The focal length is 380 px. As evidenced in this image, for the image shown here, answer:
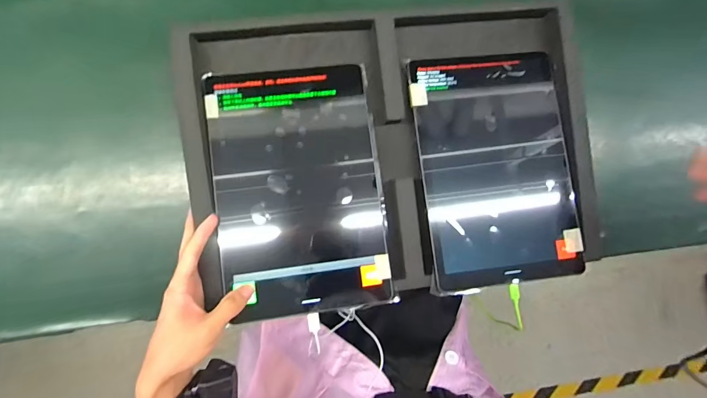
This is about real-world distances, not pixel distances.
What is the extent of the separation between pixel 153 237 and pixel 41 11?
0.262 m

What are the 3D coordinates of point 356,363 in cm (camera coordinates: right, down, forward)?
(0.5, 22.5, 51.2)

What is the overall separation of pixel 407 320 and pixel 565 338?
3.269 feet

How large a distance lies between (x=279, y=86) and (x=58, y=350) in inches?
48.22

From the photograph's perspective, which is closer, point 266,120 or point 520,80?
point 266,120

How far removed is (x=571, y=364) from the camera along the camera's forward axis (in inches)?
48.91

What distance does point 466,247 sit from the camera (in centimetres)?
39.9

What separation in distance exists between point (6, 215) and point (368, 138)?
380 mm

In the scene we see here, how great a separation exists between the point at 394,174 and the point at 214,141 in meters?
0.190

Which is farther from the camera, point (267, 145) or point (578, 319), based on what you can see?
point (578, 319)

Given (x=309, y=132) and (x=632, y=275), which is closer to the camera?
(x=309, y=132)

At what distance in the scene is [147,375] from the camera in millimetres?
326

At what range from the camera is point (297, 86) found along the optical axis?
0.399 m

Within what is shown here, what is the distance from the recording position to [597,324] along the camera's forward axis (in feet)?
3.978

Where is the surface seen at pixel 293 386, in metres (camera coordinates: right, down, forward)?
(-0.086, 0.270, 0.540)

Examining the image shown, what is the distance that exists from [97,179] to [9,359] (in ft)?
3.550

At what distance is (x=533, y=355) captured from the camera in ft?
4.312

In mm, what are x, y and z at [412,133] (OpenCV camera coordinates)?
(65, -71, 410)

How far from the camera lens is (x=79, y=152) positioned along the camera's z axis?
0.405 meters

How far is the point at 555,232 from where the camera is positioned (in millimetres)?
411

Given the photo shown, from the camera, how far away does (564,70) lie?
42.1cm

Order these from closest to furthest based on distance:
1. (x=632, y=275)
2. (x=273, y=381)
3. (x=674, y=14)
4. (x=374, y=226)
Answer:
(x=374, y=226) → (x=273, y=381) → (x=674, y=14) → (x=632, y=275)

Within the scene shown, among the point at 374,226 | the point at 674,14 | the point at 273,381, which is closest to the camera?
the point at 374,226
